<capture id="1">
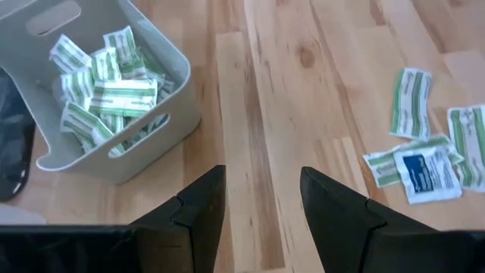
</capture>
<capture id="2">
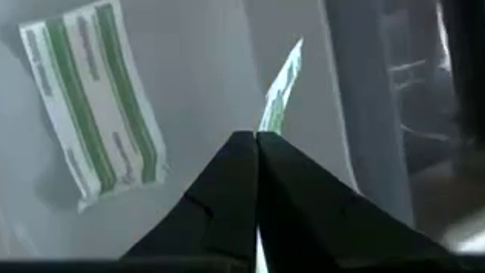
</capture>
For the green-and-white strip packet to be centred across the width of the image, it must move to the right.
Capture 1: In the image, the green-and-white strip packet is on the right.
